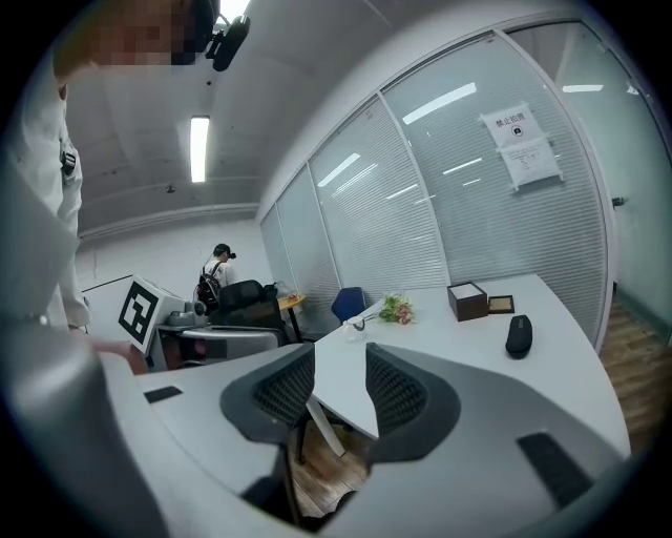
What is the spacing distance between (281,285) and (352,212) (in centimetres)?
230.5

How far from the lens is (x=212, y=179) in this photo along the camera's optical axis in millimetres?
2183

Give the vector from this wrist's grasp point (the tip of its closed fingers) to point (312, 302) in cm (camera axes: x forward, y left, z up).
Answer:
(227.5, 40.4, -47.3)

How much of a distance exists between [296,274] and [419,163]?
2232 millimetres

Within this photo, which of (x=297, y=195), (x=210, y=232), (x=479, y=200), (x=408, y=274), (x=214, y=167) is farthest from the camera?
(x=210, y=232)

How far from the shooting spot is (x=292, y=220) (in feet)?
7.478

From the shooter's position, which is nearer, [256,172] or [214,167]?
[214,167]

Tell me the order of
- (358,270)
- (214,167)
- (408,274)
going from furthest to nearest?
(214,167)
(358,270)
(408,274)

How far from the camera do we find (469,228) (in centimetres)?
79.7

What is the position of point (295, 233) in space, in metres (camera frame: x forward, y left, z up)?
(2.291, 0.649, 0.504)

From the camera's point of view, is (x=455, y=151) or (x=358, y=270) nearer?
(x=455, y=151)

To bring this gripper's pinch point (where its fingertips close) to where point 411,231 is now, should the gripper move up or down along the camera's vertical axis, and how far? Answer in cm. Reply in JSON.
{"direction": "up", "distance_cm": 31.4}

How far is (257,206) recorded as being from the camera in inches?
123.22

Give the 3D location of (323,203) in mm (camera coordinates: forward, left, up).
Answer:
(1694, 171, 716)

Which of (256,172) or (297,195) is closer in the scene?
(297,195)

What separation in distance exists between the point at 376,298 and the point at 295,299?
1181 mm

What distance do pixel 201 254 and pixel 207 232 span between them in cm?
50.3

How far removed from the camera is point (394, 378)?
7.3cm

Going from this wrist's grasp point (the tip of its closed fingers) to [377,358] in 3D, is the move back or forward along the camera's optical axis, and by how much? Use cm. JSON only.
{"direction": "back", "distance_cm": 1.8}

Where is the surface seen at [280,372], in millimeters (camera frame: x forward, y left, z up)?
(73, 31, -56)

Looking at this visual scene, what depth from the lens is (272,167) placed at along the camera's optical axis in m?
2.405

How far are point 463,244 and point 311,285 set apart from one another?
190.5 centimetres

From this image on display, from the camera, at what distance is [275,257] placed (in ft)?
10.130

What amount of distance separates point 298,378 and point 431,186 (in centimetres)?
119.9

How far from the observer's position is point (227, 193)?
9.546 ft

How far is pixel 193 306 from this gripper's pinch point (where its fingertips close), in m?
0.184

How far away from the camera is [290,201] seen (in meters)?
2.213
